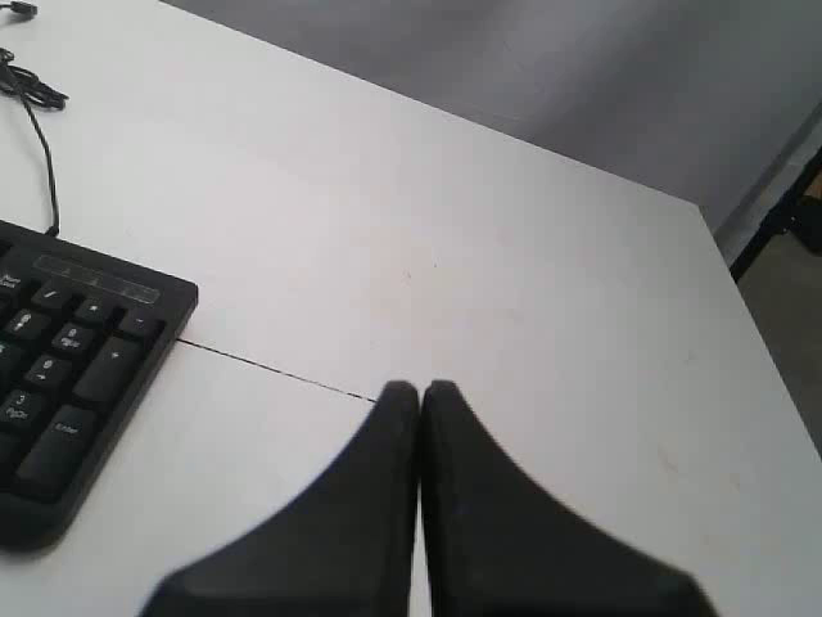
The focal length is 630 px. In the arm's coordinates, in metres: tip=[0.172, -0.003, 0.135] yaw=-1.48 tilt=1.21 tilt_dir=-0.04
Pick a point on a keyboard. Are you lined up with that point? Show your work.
Keyboard: pixel (66, 374)
Spot straight below the gripper: below the image
Offset right in the image ≈ -0.099 m
Offset up in the image ≈ 0.101 m
Image right, in the arm's axes = (cos(yaw), sin(yaw)) = (cos(-1.48), sin(-1.48)) = (0.091, -0.996)
Image up, in the arm's axes = (-sin(yaw), cos(yaw)) = (0.996, 0.091)
Move = offset right × image right + offset up × image up = -0.099 × (0.091, -0.996) + 0.101 × (0.996, 0.091) = (0.092, 0.108) m
New position = tip + move = (0.172, -0.003) + (0.092, 0.108) = (0.264, 0.105) m
Length of the move = √(0.092² + 0.108²) = 0.142 m
Lined up (within 0.02 m)? 0.142 ≥ 0.02, so no
